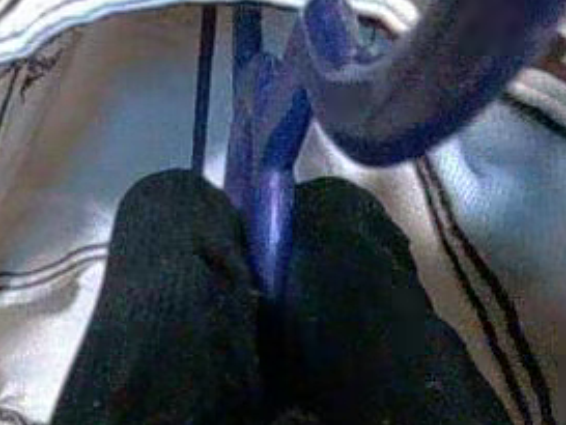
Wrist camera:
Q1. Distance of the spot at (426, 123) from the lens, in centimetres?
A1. I'd say 6.1 cm.

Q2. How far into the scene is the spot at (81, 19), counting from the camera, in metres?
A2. Roughly 0.106 m.

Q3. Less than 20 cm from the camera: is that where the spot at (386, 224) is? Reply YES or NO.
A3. YES

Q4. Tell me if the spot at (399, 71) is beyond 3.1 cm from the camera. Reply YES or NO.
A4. YES

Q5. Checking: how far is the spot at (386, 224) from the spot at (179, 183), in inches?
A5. The distance is about 0.8 in.

